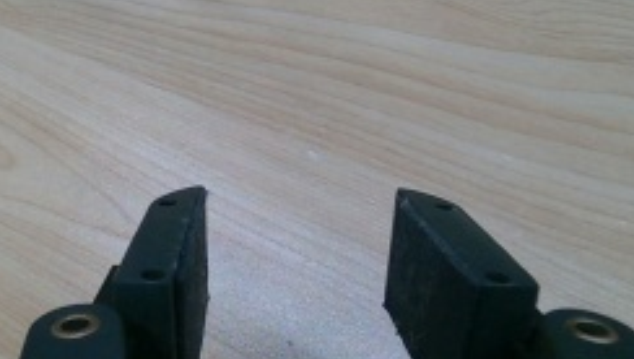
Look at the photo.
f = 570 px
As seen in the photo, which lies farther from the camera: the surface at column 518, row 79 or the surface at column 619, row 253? The surface at column 518, row 79.
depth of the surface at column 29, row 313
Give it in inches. 4.9 inches.
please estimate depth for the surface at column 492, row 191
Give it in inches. 6.3 inches.
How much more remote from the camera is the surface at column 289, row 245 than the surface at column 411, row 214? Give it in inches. 1.9 inches.
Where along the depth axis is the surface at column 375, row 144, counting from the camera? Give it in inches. 6.6 inches.
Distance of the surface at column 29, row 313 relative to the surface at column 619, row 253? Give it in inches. 5.7 inches.
